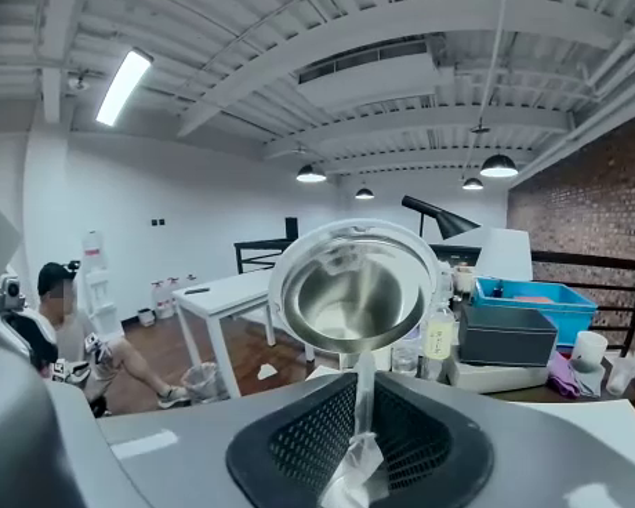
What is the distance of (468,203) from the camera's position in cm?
463.6

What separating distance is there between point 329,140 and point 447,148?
2.86 m

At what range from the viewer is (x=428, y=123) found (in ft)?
8.95

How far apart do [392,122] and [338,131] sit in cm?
101.0

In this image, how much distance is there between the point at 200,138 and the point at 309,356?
4057mm

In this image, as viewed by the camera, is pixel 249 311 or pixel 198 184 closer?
pixel 249 311

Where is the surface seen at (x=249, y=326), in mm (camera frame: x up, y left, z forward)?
(-891, 881, 2540)

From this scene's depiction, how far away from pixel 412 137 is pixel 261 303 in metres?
4.46

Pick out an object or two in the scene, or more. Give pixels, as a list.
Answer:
- thin pale tea bag (354, 467)

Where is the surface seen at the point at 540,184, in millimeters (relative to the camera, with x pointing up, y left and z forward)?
(1570, -4338, 2661)

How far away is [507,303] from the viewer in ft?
1.48

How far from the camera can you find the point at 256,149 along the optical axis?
450.3cm

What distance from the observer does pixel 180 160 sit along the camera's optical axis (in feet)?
10.69

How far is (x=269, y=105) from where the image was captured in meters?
3.02

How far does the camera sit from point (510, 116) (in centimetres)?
198.7

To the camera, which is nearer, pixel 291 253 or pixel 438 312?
pixel 291 253

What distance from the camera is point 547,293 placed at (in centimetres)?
52.7

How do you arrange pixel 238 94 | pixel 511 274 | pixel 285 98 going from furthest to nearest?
pixel 285 98 → pixel 238 94 → pixel 511 274
